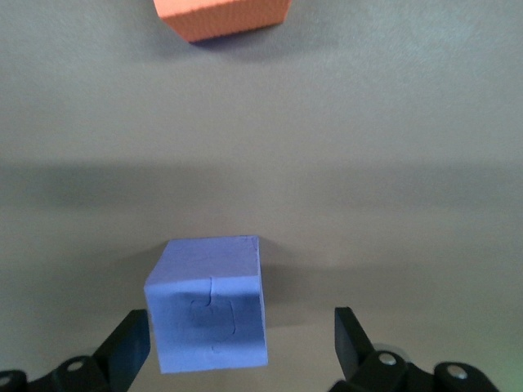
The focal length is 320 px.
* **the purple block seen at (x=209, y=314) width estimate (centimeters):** 6.1
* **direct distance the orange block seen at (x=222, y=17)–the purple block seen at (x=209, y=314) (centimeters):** 14.9
